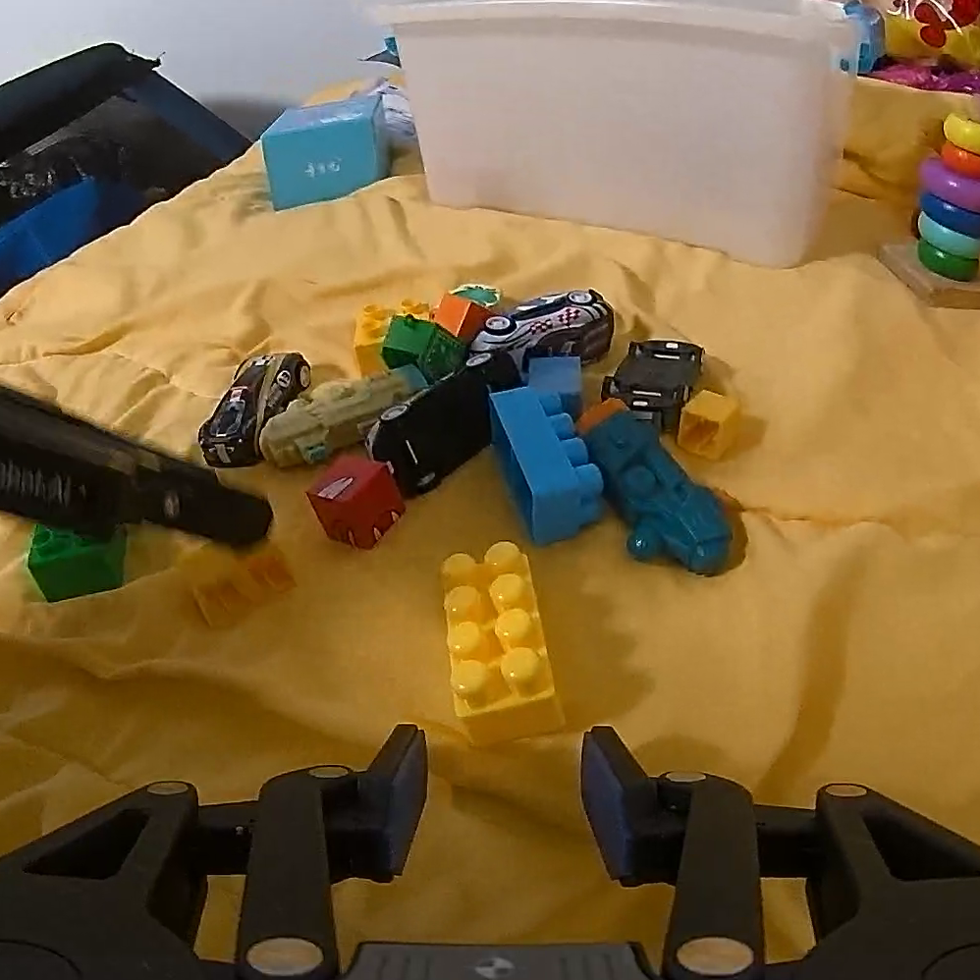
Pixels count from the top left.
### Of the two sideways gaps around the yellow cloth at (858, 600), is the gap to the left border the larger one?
Yes.

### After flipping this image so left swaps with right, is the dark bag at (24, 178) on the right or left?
Right.

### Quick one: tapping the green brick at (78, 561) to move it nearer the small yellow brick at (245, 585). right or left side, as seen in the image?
Left.

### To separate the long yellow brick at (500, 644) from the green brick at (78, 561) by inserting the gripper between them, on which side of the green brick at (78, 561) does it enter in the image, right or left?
Right.

